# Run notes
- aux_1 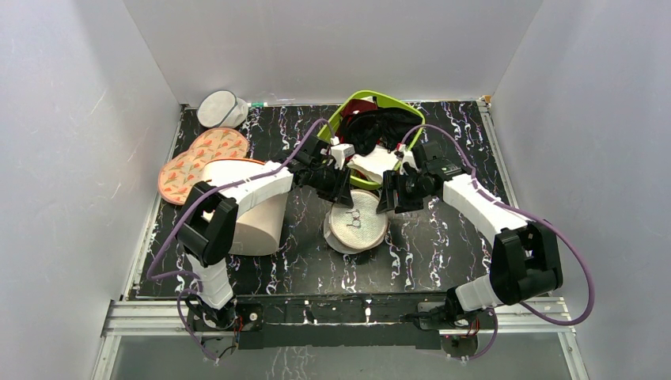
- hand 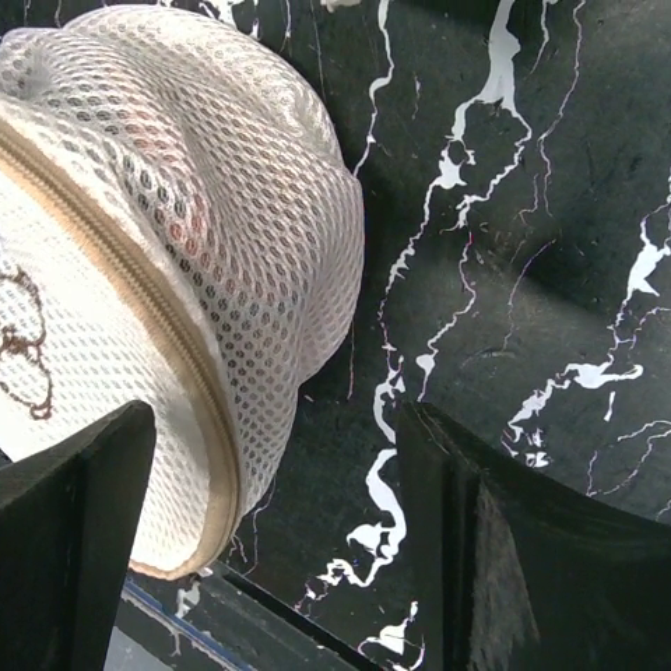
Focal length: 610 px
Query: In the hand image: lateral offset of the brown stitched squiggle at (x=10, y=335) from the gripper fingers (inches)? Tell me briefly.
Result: For the brown stitched squiggle at (x=10, y=335): 2.8 inches left.
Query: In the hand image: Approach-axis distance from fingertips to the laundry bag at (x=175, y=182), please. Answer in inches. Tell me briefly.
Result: Looks like 1.1 inches.
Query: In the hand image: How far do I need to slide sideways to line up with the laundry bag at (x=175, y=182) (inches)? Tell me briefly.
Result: About 0.8 inches left, I think.
